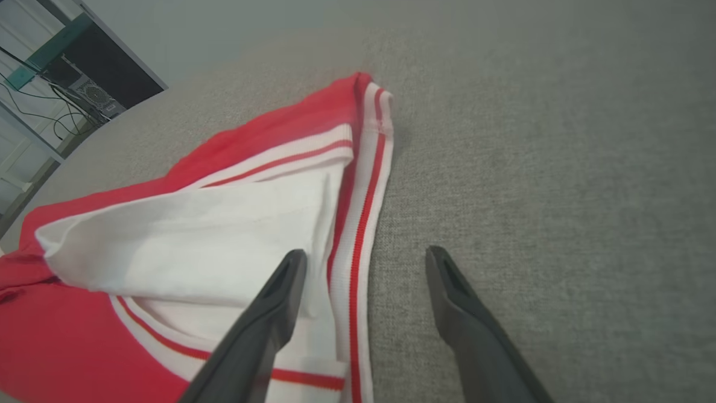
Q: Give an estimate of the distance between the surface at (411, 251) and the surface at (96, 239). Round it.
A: Approx. 6 inches.
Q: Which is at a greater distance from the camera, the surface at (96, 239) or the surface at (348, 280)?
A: The surface at (96, 239).
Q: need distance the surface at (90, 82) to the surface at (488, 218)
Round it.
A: Approx. 58 inches.
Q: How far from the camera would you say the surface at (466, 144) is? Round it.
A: Approx. 5 inches.
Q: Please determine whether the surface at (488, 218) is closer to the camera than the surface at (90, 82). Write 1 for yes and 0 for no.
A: 1
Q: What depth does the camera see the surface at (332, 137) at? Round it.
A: Approx. 5 inches.
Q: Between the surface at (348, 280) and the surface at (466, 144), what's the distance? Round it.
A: Approx. 3 inches.
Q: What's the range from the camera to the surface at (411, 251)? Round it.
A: Approx. 4 inches.
